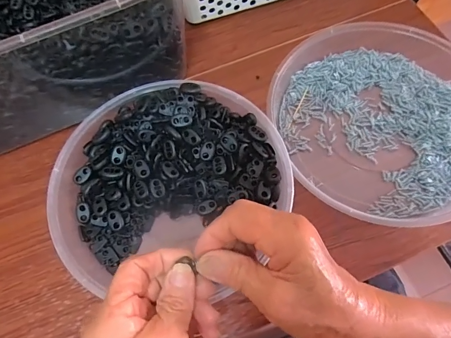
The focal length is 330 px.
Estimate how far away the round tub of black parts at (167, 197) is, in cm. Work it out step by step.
Opposite edges: (49, 234), (276, 129)
Actual span ≈ 24.8 cm
Apparent span = √((276 − 49)² + (234 − 129)²) = 250 px
Depth = focal length × actual span / apparent span = 330 × 24.8 / 250 = 32.7 cm
